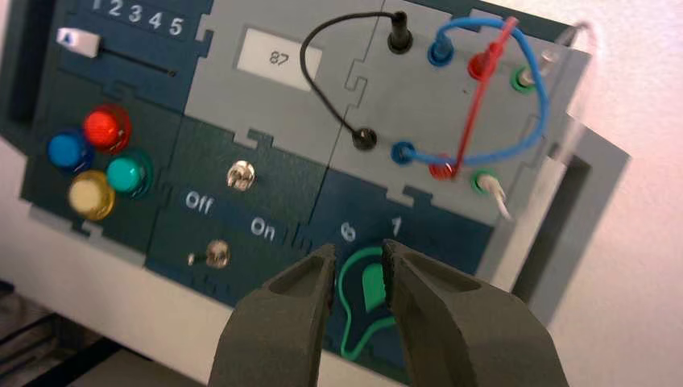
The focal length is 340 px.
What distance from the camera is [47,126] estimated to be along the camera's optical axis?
0.24 meters

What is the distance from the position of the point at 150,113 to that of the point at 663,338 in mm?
382

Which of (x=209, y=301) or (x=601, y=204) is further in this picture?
(x=209, y=301)

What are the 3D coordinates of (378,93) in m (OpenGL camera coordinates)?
(0.024, 0.057, -0.193)

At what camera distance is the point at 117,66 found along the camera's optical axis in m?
0.22

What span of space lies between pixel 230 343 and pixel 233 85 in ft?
0.57

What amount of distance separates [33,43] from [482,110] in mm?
305

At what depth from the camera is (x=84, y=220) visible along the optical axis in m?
0.24

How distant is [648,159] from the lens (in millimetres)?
220

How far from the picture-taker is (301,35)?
19.8 centimetres

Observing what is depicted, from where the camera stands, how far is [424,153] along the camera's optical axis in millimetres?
190

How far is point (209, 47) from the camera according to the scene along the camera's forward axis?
0.21 metres

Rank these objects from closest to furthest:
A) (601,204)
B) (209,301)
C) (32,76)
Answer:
1. (601,204)
2. (32,76)
3. (209,301)

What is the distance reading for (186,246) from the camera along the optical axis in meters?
0.23

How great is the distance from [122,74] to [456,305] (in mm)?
244

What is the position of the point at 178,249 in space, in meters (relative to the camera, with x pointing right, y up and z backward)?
(-0.105, -0.036, -0.228)

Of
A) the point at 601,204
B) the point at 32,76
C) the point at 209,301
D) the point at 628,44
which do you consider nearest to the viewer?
the point at 601,204

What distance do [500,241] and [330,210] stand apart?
0.318ft

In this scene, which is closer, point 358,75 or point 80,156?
point 358,75

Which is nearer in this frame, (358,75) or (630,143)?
(358,75)

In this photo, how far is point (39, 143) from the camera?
241 mm

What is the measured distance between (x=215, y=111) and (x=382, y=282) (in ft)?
0.47

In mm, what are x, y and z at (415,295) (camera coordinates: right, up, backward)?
(23, -29, -101)
